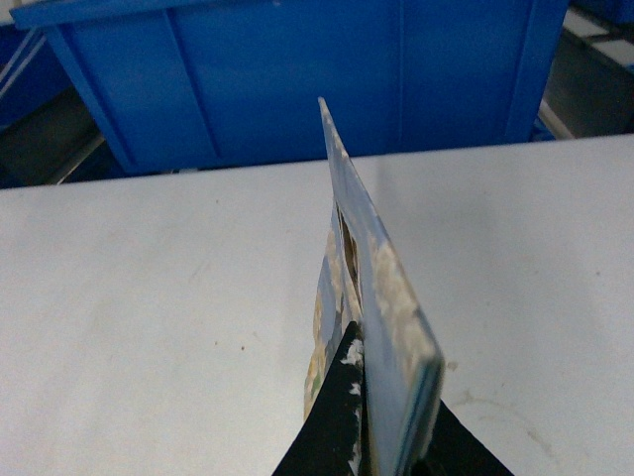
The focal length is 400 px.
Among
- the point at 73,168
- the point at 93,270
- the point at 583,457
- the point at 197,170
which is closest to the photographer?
the point at 583,457

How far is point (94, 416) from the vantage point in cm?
22.8

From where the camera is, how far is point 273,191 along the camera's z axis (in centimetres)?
32.0

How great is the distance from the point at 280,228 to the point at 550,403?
0.198m

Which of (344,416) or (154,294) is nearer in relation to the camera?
(344,416)

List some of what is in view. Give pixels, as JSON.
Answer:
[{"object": "flower gift bag", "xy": [380, 327]}]

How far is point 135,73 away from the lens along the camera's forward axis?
0.359m

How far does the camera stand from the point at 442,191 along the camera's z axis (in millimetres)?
295

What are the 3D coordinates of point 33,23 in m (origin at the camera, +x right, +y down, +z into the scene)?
(-0.244, -0.188, 0.335)

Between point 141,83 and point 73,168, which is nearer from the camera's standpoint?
point 141,83

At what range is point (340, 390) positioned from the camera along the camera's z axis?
7.4 cm

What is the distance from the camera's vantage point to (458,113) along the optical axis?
0.365 metres

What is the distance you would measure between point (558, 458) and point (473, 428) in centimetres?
3.8

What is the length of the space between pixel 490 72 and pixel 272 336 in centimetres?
28.3

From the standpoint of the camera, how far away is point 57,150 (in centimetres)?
53.2

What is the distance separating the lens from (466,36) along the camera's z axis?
31.8cm

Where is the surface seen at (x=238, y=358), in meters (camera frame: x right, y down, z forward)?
(-0.052, 0.066, 0.239)

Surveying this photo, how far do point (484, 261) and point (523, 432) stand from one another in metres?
0.103
